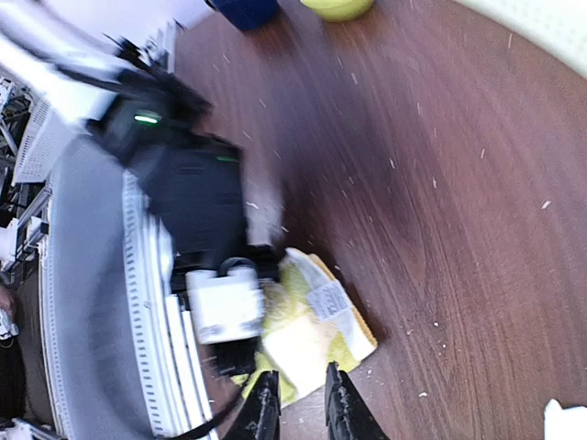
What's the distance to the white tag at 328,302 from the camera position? Around 28.2 centimetres.
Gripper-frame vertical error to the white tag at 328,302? Down by 9.8 centimetres.
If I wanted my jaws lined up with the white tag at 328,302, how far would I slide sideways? Right by 2.6 centimetres.
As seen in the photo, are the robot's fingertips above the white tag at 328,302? No.
